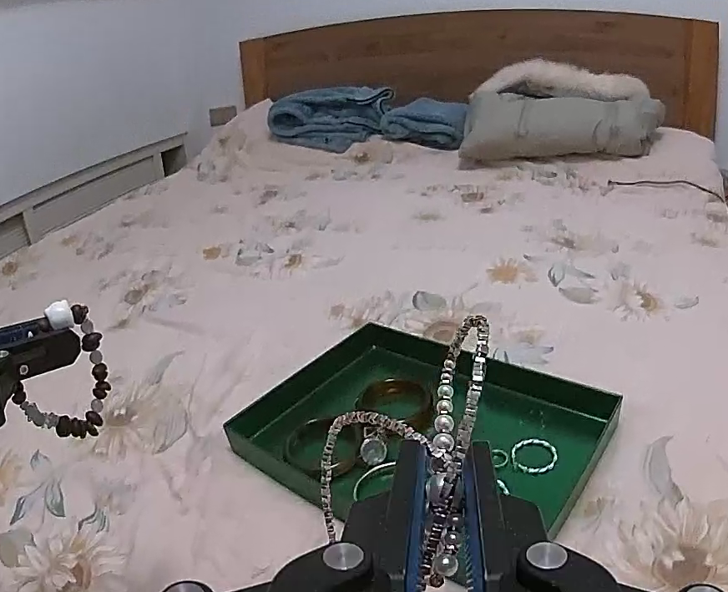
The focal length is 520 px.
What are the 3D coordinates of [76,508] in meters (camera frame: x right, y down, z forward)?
(-0.283, 0.193, 0.406)

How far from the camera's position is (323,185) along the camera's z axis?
54.44 inches

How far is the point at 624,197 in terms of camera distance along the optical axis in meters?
1.058

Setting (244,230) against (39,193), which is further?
(39,193)

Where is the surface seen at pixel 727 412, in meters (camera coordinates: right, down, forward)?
(0.347, 0.112, 0.397)

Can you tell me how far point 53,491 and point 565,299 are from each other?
66.3cm

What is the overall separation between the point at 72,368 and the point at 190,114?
2.032 m

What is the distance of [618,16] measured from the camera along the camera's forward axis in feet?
4.561

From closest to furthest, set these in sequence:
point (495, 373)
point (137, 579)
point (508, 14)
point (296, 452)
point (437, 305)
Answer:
point (137, 579) < point (296, 452) < point (495, 373) < point (437, 305) < point (508, 14)

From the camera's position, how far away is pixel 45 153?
1.721m

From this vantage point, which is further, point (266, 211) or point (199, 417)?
point (266, 211)

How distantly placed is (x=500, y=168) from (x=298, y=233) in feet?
1.947

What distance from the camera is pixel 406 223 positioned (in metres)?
1.005

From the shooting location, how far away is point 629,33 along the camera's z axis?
1.397 meters

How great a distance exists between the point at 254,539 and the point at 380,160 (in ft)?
4.325

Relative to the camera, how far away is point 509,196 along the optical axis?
1.107 m

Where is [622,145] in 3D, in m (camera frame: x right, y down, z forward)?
(0.656, -0.401, 1.175)

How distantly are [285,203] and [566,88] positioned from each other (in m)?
0.822

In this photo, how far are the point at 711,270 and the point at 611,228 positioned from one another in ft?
0.765

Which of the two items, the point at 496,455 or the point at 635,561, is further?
the point at 496,455

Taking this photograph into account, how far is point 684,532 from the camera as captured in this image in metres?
0.294

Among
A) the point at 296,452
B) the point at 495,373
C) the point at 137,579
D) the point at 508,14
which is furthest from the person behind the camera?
the point at 508,14

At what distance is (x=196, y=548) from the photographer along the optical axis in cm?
36.6
